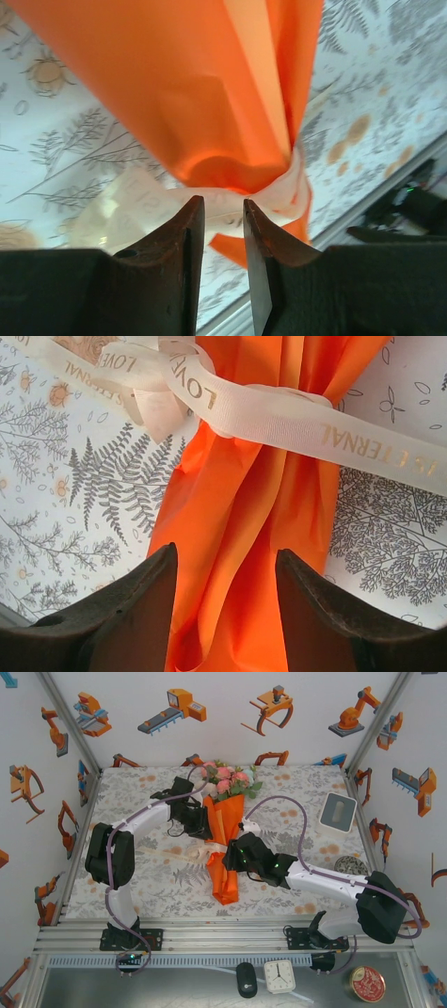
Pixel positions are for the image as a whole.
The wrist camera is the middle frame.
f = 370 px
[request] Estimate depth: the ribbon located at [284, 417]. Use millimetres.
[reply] From the lens, the ribbon located at [284, 417] is about 170 millimetres away.
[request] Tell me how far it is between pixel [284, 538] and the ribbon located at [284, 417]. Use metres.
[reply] A straight line from pixel [284, 538] to the ribbon located at [284, 417] would be 0.06 metres long.
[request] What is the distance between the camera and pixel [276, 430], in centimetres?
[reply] Pixel [276, 430] is at a depth of 17 centimetres.
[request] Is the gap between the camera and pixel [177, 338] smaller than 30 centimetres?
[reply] yes
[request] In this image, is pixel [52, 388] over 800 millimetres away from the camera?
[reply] no
